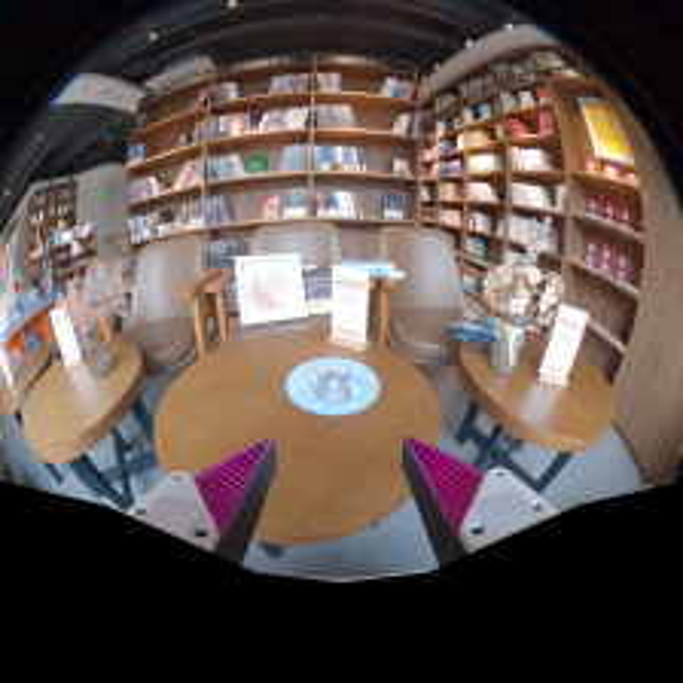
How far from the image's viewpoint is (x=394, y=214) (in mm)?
2065

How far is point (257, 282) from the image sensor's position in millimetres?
1056

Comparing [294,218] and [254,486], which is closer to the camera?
[254,486]

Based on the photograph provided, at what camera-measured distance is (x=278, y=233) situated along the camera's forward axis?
1.207 metres

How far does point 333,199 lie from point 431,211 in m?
2.664

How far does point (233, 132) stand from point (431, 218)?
10.990 feet

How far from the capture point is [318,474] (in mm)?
367

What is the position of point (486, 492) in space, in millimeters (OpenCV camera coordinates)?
(58, 61, 81)

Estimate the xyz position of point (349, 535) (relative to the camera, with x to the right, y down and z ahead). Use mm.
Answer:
(10, 278, 306)

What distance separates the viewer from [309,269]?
119.9 centimetres

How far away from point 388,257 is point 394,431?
3.324 feet

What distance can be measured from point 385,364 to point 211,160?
80.98 inches

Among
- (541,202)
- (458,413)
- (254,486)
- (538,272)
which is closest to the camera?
(254,486)

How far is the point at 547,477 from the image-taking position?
600 millimetres

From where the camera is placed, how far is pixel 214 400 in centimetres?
50.3

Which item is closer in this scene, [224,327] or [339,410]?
[339,410]

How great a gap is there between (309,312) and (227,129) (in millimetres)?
1721

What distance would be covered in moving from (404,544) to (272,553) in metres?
0.404

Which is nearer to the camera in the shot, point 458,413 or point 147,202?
point 458,413

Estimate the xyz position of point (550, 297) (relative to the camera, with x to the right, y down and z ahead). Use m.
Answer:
(0.444, -0.092, 0.431)

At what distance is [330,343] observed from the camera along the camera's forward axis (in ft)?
2.419

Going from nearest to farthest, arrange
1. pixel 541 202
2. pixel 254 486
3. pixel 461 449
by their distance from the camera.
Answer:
pixel 254 486, pixel 461 449, pixel 541 202

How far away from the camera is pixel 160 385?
4.420ft
